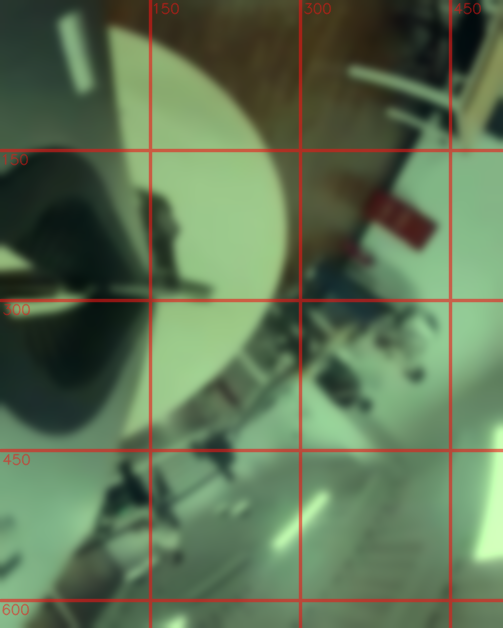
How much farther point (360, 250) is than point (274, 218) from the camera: 1.66 m.
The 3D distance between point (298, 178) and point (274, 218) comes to 0.97 m.
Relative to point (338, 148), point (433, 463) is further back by 0.77 m.
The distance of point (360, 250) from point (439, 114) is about 1.39 m.
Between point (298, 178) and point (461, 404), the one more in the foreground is point (298, 178).
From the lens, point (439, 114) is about 1.20 m away.
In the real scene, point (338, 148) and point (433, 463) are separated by 3.03 m, point to point.
